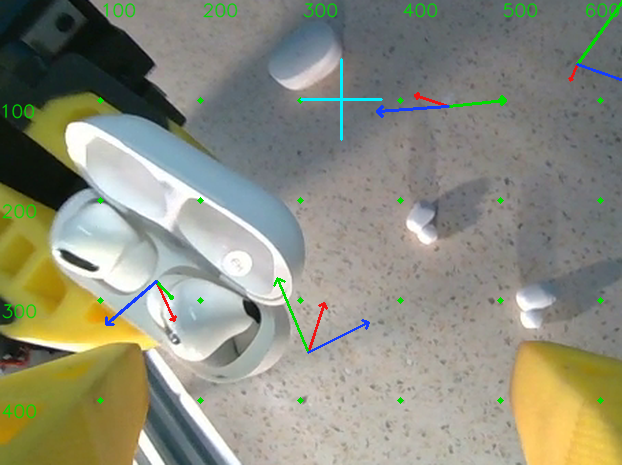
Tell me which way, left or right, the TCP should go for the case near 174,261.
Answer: With the gripper as reference, the case near 174,261 sits to the left.
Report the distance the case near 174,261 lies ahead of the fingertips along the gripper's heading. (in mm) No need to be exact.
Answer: Along where the gripper points, the separation between its tips and the case near 174,261 is 28 mm.
